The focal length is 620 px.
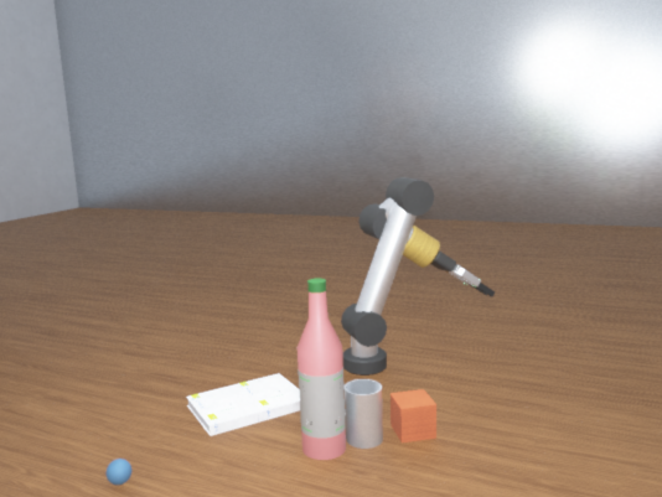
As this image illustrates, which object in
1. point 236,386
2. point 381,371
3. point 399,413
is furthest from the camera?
point 381,371

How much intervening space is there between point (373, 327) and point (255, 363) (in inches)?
11.99

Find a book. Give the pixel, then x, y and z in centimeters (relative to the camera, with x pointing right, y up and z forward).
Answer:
(244, 403), at (-16.9, -30.4, 120.4)

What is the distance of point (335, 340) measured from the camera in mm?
1015

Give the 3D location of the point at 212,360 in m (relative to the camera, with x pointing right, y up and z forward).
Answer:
(-0.287, -0.271, 1.483)

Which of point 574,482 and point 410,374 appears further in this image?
point 410,374

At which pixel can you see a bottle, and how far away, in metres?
[321, 381], 1.005 metres

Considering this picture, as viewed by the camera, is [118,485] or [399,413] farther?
[399,413]

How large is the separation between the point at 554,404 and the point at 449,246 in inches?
58.69

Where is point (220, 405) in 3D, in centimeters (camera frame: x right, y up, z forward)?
(-21.7, -30.8, 119.6)

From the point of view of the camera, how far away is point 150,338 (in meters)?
1.643

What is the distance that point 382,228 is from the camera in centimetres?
138.4

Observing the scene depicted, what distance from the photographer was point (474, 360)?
1433 millimetres

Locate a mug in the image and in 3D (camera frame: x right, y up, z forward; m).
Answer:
(363, 413), at (0.056, -0.281, 1.053)

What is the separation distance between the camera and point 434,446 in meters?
1.066

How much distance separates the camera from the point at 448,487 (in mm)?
949

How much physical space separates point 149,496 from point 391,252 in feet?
2.262

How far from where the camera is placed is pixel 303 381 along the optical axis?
3.346ft

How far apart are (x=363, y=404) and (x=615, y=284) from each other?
1.284m

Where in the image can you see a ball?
[118,471]

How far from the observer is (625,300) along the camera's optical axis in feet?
6.007
